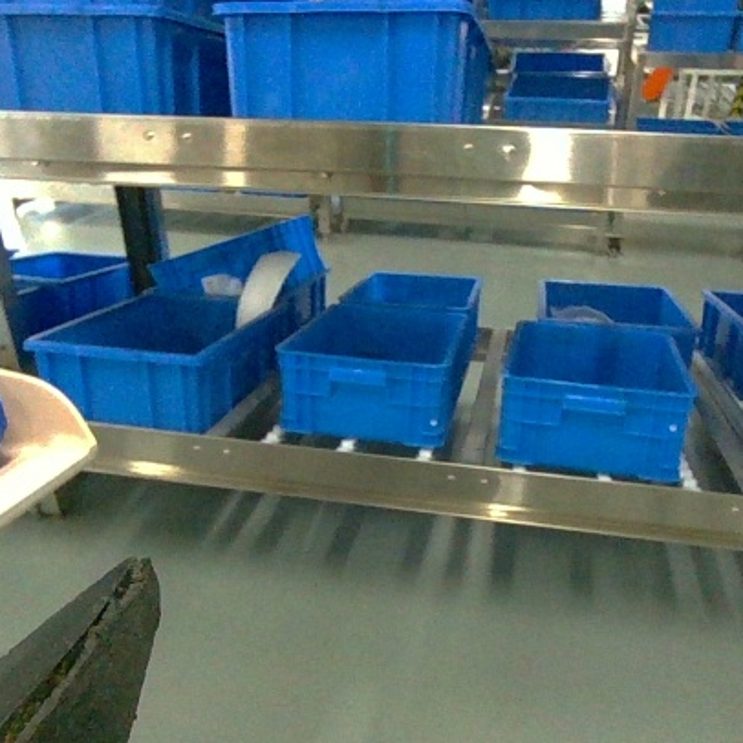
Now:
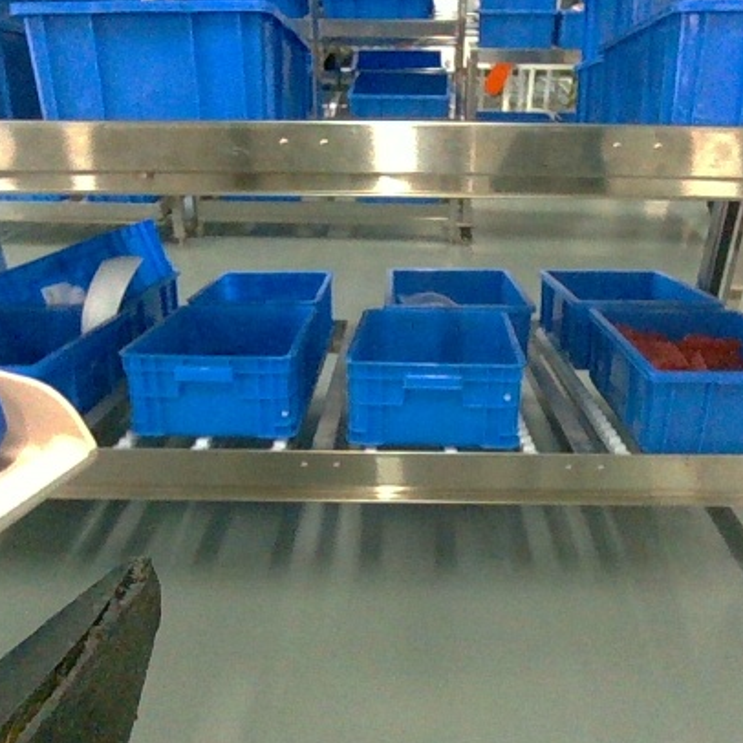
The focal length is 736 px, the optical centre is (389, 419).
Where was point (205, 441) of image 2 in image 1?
[350, 444]
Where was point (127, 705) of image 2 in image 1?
on the gripper
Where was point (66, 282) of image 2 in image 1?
[226, 274]
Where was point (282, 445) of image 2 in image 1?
[427, 455]
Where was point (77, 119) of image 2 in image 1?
[265, 118]
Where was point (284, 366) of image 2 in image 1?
[438, 375]
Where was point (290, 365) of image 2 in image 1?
[443, 374]
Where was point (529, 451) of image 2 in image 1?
[691, 487]
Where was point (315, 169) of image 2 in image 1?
[499, 177]
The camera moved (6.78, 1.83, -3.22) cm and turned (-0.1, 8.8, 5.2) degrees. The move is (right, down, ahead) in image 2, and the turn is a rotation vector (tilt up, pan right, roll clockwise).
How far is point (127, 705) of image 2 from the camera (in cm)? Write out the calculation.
Same point in image 1: it moves with the camera, so can't triangulate
Estimated depth: about 9.0 cm
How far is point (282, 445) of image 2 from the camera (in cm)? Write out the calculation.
Same point in image 1: (427, 455)
Lens distortion: small
Without the rotation = (427, 455) rotated by (0.1, -8.8, -5.2) degrees = (317, 455)
Parallax in x = 317 - 282 = 35 px
Pixels from centre = 317 - 389 = -72 px
Depth = (focal length * move right - pixels from centre * move ahead) / parallax = (736 * 6.78 - (-72) * (-3.22)) / 35 = (4990.08 - 231.84) / 35 = 4758.24 / 35 = 135.9 cm
